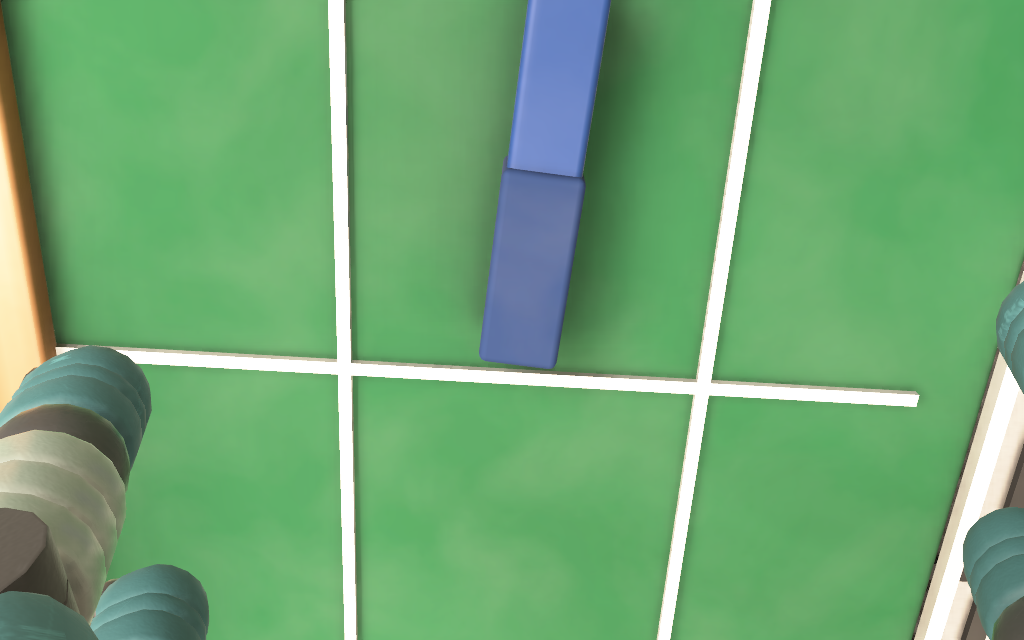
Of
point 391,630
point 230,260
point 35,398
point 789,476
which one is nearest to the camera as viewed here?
point 35,398

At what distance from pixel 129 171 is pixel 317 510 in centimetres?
11.1

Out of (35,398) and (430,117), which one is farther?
(430,117)

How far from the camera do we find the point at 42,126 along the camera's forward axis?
21.7cm

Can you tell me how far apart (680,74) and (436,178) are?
0.066 metres

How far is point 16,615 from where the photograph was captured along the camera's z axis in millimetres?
65

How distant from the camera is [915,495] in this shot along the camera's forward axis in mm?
255

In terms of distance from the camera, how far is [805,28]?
20.5 cm

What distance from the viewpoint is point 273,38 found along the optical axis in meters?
0.208

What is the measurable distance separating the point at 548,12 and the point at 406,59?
0.040 meters

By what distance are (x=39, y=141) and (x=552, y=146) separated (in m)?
0.131

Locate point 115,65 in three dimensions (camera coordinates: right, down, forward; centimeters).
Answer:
(-9.7, -6.2, 21.1)

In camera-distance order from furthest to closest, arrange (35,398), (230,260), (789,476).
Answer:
1. (789,476)
2. (230,260)
3. (35,398)

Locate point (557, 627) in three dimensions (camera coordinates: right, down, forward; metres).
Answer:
(0.015, 0.098, 0.276)

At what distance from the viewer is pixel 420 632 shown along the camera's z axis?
27.7 centimetres

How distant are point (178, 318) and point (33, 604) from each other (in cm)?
17.9

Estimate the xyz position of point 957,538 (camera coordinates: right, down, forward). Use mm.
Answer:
(131, 64, 254)

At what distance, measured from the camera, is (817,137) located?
0.215 metres

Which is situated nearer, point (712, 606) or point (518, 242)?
point (518, 242)

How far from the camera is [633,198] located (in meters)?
0.222

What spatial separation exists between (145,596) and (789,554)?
198mm

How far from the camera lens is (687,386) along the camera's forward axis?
240 mm

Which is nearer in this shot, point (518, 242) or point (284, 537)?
point (518, 242)
